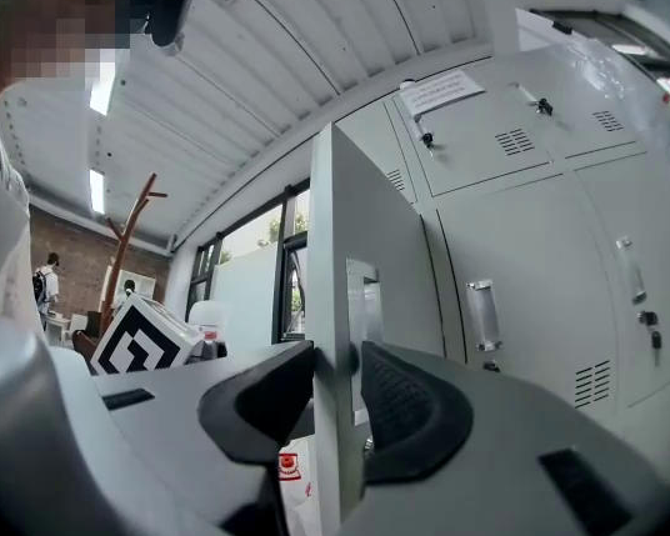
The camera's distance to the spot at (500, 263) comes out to 0.24 m.
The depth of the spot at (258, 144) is 1.63 m.
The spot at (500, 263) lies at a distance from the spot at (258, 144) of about 2.16 m.
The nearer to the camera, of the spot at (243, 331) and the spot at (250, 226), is the spot at (243, 331).
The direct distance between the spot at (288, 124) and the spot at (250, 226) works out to 1.35 m.
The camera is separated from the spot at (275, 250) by 1.82 m.
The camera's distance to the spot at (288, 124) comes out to 1.46 m.
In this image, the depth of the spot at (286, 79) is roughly 1.05 m.
